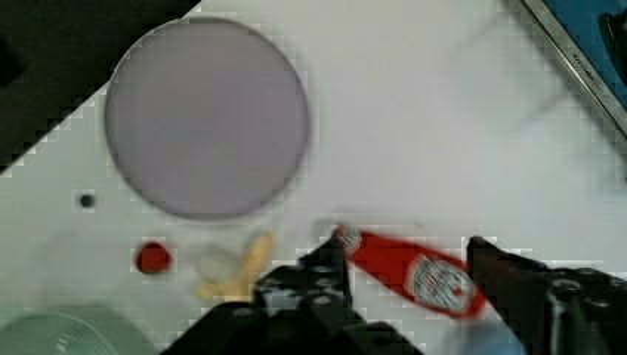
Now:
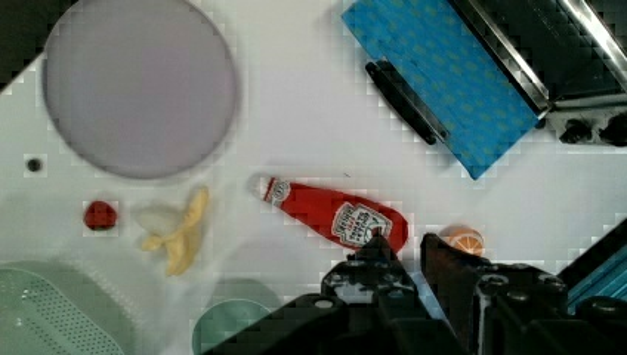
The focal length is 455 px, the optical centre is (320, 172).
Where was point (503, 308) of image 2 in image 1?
on the gripper
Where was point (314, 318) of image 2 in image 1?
on the gripper
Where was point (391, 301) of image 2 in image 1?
on the gripper
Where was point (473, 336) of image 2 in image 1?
on the gripper
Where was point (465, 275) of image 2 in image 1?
on the gripper
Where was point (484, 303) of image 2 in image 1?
on the gripper
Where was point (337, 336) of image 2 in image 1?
on the gripper
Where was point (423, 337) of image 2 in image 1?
on the gripper
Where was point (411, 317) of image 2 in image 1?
on the gripper
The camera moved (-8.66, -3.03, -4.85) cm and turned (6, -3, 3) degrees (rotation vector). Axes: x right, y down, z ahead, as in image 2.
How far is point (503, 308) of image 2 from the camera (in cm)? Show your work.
Match in image 1: it moves with the camera, so can't triangulate
Depth ~ 10.5 cm
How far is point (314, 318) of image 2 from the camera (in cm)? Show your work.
Match in image 1: it moves with the camera, so can't triangulate
Depth ~ 9.9 cm
